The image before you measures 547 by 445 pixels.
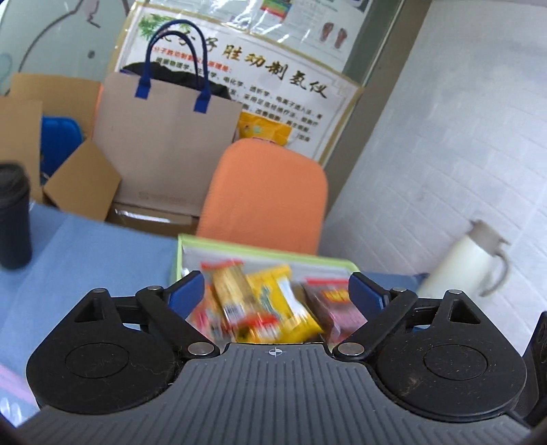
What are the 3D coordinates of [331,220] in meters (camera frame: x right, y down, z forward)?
(0.257, 0.020, 1.218)

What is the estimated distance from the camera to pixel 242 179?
67.1 cm

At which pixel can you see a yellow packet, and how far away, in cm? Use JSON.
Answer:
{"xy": [285, 301], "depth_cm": 28.7}

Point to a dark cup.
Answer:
(13,219)

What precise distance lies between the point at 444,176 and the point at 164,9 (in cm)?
111.8

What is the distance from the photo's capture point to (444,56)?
2.269 ft

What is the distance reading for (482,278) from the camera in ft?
1.462

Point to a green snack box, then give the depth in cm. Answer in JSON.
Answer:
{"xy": [261, 258], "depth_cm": 34.8}

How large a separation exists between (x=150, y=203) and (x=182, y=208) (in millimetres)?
106

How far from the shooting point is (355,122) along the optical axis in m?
1.029

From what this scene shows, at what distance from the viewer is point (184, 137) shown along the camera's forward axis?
0.677m

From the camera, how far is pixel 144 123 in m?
0.610

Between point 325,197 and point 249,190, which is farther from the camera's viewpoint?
point 325,197

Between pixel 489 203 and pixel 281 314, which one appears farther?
pixel 489 203

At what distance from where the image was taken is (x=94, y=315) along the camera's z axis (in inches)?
2.90

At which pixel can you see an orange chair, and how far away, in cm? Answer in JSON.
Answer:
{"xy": [267, 194], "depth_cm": 70.7}

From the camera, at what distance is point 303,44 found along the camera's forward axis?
0.806 meters

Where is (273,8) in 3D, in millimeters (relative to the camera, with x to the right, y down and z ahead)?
(-16, -763, 709)

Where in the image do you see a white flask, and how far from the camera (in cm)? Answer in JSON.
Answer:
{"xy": [461, 263], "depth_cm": 47.2}

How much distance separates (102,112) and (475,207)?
1.086 meters

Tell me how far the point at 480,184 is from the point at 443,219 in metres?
0.166

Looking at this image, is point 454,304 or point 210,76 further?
point 210,76

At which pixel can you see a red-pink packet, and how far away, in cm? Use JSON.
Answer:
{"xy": [337, 306], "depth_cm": 29.6}
